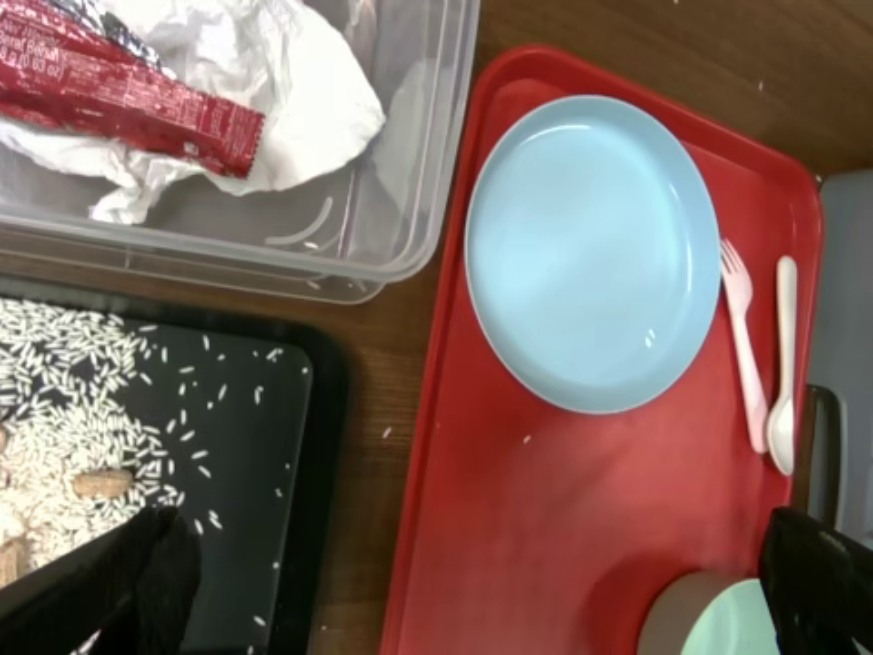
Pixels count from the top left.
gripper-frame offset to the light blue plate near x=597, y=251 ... Right: 0.073 m, down: 0.046 m, forward: 0.279 m
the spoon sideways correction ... Right: 0.220 m
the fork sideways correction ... Right: 0.186 m
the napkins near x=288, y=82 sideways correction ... Left: 0.086 m
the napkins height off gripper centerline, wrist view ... Up: 0.055 m
